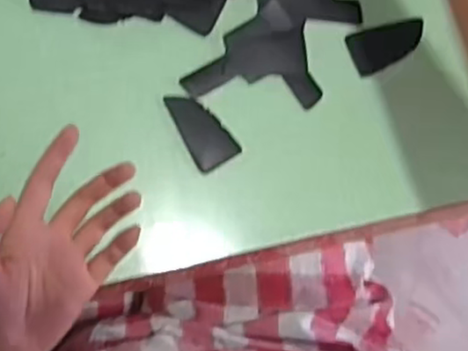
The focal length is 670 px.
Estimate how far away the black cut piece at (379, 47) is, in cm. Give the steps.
Endpoints: (349, 55), (423, 27)
Actual span ~ 6.3 cm
Apparent span = sqrt((423 - 349)**2 + (55 - 27)**2) = 79 px
Depth = focal length * actual span / apparent span = 670 * 6.3 / 79 = 53.4 cm
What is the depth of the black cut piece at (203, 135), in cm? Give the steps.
Endpoints: (164, 96), (213, 172)
Actual span ~ 6.9 cm
Apparent span = sqrt((213 - 164)**2 + (172 - 96)**2) = 90 px
Depth = focal length * actual span / apparent span = 670 * 6.9 / 90 = 51.4 cm
